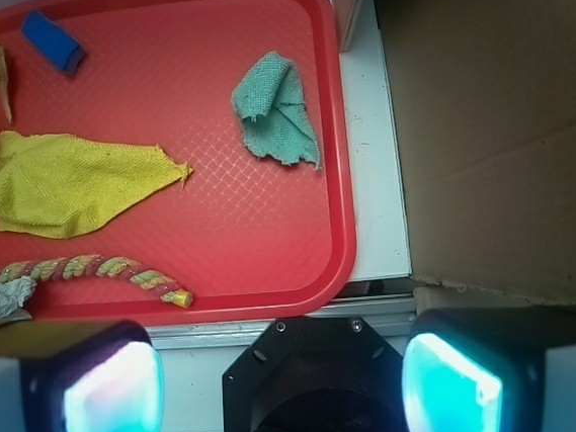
Which is farther from the spot the photo was taken from, the spot at (429, 135) or the teal rag at (278, 109)?
A: the spot at (429, 135) B: the teal rag at (278, 109)
B
what depth is the spot at (90, 250) at
A: 49.7 centimeters B: 89.8 centimeters C: 27.5 centimeters
C
what depth is the spot at (372, 155) at
A: 28.9 centimeters B: 51.5 centimeters
A
